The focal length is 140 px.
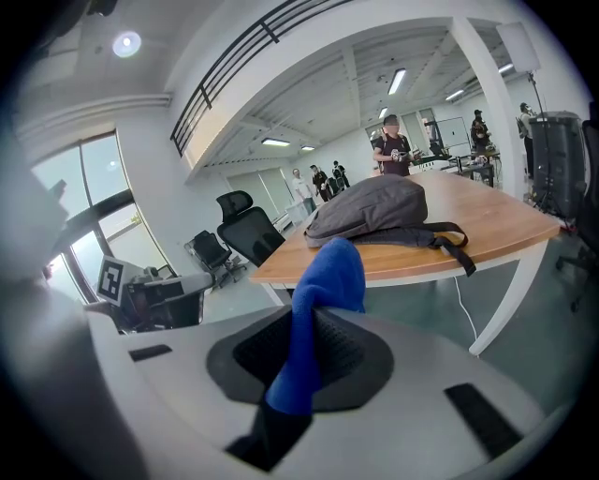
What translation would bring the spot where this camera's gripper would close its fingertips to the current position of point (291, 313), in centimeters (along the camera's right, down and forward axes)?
(0.0, 0.3, -1.2)

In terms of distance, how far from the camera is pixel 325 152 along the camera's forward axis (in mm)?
5061

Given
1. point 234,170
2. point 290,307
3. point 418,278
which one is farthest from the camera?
point 234,170

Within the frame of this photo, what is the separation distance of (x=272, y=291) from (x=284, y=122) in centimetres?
388.4

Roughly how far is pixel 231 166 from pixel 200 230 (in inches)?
92.56

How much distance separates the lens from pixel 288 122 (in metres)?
2.994

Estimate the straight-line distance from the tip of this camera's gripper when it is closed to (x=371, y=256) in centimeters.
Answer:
30.8

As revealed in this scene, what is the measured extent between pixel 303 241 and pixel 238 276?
110.11 inches

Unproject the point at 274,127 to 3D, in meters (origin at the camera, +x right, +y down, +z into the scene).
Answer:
(-0.596, -2.514, 2.733)

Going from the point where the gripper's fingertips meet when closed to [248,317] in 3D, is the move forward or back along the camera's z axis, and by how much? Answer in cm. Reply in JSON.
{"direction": "back", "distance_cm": 2.7}

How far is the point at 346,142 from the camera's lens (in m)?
4.622

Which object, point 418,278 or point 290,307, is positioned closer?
point 290,307

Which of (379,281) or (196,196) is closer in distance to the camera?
(379,281)

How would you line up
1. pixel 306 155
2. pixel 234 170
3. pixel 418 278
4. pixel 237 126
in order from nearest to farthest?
pixel 418 278
pixel 237 126
pixel 234 170
pixel 306 155

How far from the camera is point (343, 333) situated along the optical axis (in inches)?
2.58

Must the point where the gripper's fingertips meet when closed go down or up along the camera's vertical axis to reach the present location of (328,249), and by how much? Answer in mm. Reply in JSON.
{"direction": "up", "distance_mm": 41}

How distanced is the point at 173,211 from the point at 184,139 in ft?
5.562

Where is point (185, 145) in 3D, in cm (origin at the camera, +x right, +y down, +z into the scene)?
(-265.8, -210.3, 238.1)

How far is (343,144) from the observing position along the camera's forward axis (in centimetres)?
467.8

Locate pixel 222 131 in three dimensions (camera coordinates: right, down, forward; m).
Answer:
(-1.302, -1.743, 1.845)

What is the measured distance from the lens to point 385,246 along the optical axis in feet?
1.157

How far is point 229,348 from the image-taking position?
0.046 metres

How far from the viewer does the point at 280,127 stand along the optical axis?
308.0cm

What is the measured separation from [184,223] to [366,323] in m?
3.808

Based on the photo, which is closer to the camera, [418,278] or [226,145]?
[418,278]

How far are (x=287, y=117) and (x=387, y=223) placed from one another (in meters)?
3.576

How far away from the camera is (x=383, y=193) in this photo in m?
0.356
